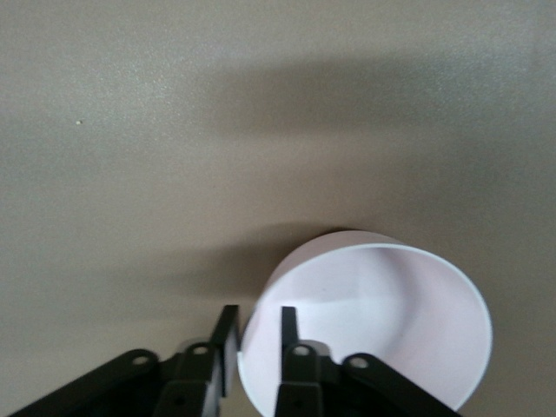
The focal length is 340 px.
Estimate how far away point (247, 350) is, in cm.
15.3
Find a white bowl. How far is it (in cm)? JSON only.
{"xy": [373, 294], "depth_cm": 18.0}
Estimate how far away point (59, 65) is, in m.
0.155
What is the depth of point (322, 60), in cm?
15.8
